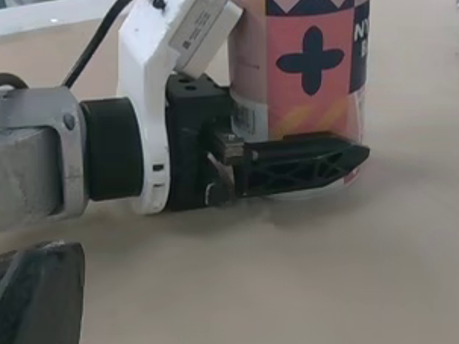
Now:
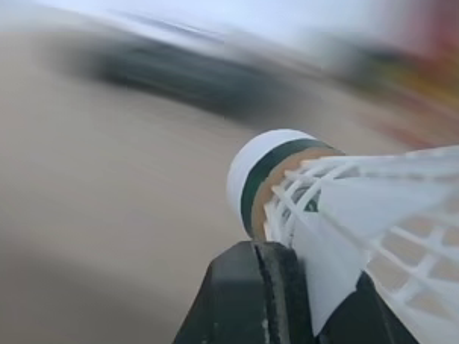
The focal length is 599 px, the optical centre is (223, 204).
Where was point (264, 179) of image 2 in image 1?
moved
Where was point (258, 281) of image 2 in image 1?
on the gripper
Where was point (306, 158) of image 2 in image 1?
out of view
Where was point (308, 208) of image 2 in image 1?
moved
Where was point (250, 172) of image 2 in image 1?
moved
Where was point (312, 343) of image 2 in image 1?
on the gripper
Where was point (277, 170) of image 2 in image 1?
out of view
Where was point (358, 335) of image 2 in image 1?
on the gripper
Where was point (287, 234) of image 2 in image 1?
out of view
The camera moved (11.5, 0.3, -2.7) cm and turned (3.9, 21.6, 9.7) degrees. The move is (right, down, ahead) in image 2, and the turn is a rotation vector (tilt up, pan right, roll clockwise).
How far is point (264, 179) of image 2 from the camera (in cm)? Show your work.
Same point in image 1: it moved, so can't triangulate
Estimated depth ≈ 11.3 cm
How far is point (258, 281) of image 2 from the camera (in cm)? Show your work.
Same point in image 1: it moves with the camera, so can't triangulate
Estimated depth ≈ 7.2 cm
